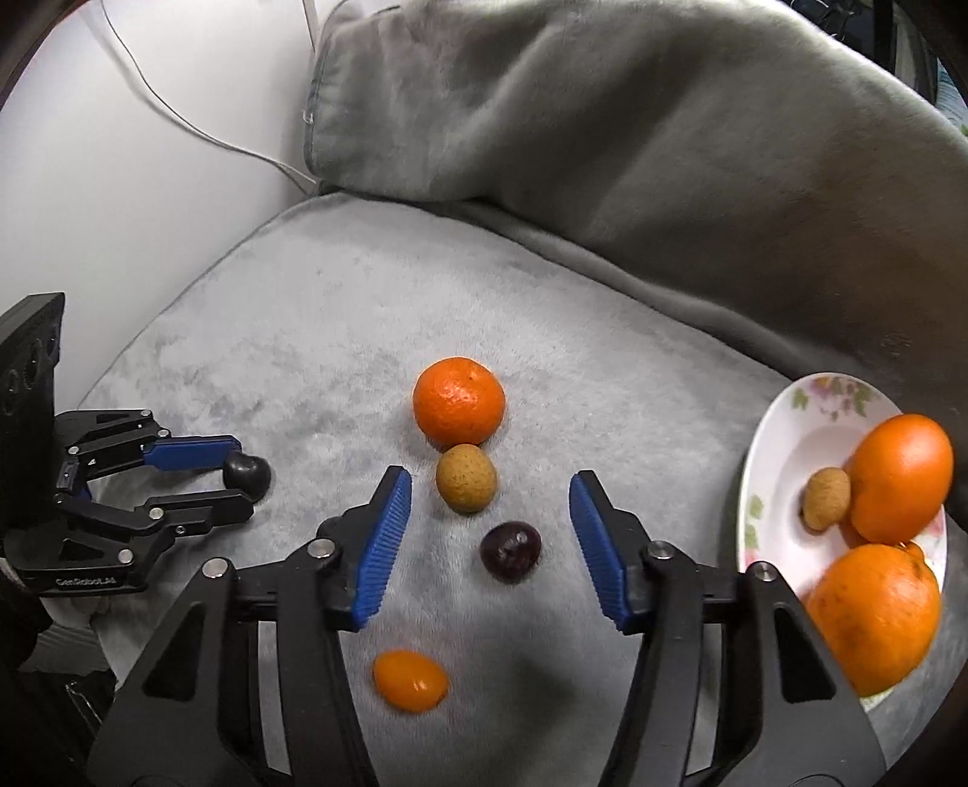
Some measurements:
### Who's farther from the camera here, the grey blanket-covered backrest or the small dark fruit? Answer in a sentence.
The farther one is the grey blanket-covered backrest.

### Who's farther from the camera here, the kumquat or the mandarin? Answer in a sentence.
The farther one is the mandarin.

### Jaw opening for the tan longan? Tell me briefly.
2.5 cm, roughly.

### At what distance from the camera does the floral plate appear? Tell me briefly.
12.9 cm from the camera.

